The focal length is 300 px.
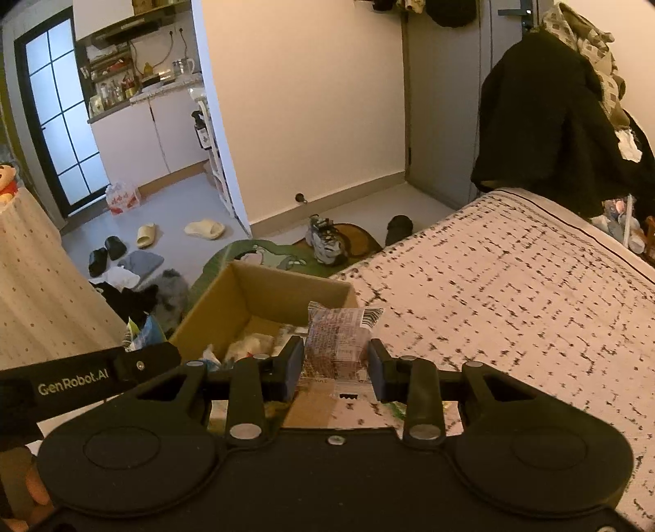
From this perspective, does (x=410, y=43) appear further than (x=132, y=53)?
No

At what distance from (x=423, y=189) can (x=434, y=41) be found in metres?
0.778

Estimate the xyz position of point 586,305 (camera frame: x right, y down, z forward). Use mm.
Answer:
(351, 50, 320)

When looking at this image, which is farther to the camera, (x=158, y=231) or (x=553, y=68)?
(x=158, y=231)

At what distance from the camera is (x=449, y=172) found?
134.3 centimetres

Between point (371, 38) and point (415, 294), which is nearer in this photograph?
point (415, 294)

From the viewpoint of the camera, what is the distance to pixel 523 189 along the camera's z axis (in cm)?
55.9

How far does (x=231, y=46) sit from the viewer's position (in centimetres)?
84.4

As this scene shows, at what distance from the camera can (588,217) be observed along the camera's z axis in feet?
1.507

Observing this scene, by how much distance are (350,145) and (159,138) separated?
58.64 inches

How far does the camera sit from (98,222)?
5.842 feet

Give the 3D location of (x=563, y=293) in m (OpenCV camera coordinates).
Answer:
(0.320, 0.034, 0.345)

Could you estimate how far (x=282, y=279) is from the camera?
0.315 meters

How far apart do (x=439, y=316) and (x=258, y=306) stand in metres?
0.221

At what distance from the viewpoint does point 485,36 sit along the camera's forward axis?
0.805m

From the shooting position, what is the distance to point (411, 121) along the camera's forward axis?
1408 mm

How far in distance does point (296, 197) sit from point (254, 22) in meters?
0.800

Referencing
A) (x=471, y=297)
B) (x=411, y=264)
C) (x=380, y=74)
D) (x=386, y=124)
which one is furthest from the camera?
(x=386, y=124)

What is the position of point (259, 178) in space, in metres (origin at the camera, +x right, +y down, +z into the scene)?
(-0.322, -0.382, 1.221)

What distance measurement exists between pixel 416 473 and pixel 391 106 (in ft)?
5.140

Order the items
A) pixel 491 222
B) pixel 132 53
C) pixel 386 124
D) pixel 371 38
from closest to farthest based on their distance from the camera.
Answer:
1. pixel 491 222
2. pixel 371 38
3. pixel 386 124
4. pixel 132 53

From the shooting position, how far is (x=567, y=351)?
0.924ft

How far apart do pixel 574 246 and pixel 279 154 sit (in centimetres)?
111.8
